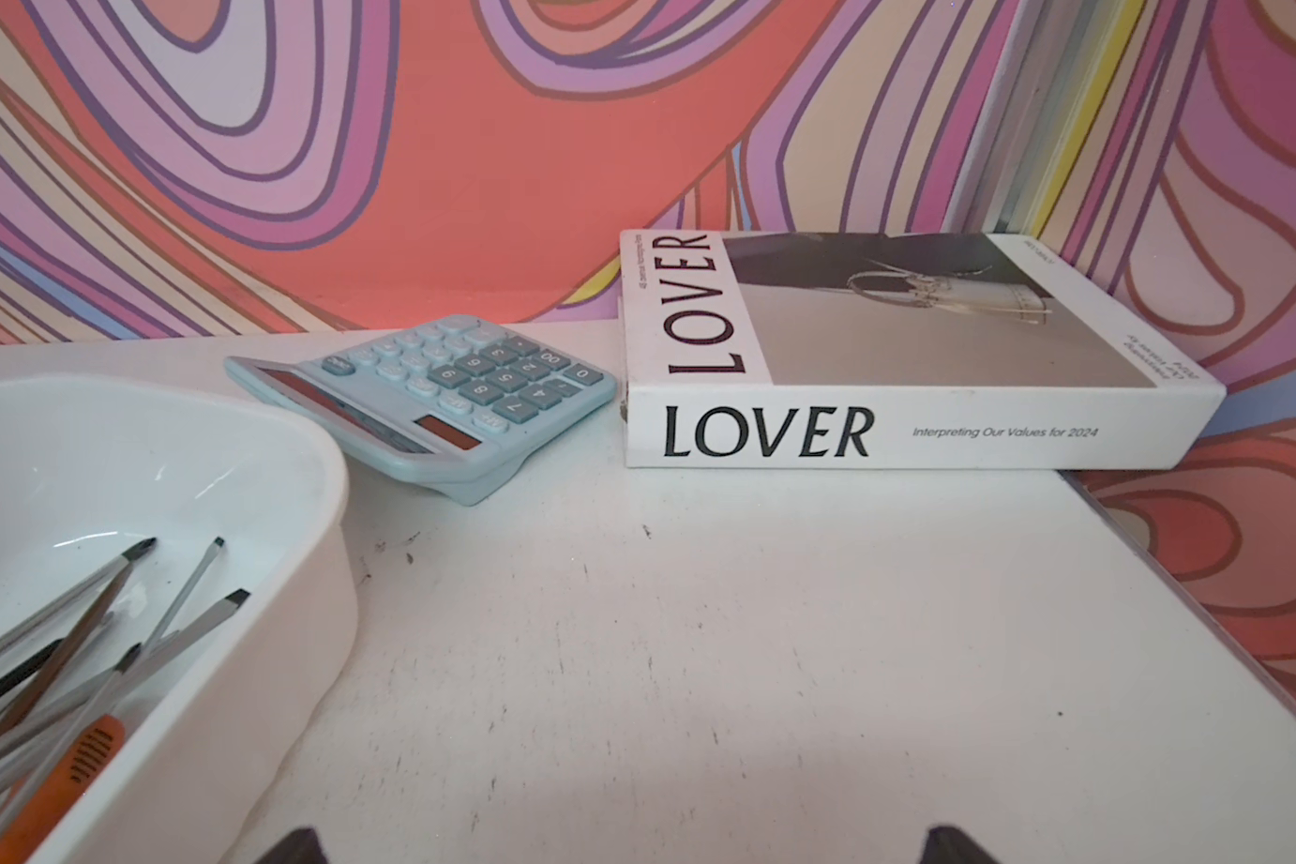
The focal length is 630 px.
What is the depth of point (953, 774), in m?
0.193
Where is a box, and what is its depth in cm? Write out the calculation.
Pixel: (813, 348)
Opposite edges: (625, 348), (1182, 352)
Size in the image = √((1182 − 625)² + (352 − 348)²) = 557 px
Physical size ≈ 27.0 cm
Distance from the camera = focal length × physical size ÷ size in the image = 630 × 27.0 ÷ 557 = 30.5 cm
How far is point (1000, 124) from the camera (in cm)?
39.3
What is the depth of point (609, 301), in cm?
43.6
